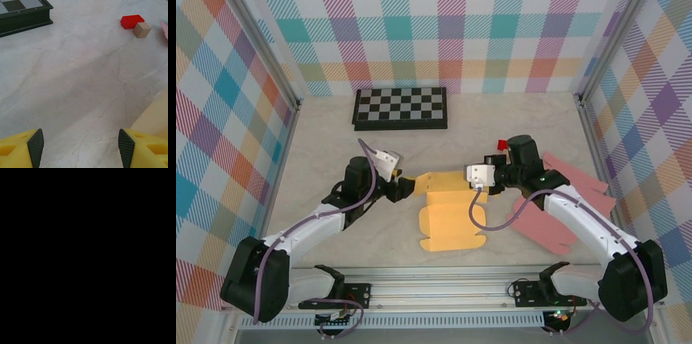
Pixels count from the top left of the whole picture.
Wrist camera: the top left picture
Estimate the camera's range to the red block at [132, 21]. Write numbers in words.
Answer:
thirty-nine centimetres
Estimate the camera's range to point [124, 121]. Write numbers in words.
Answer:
twenty-five centimetres
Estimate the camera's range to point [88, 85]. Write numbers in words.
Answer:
twenty-seven centimetres
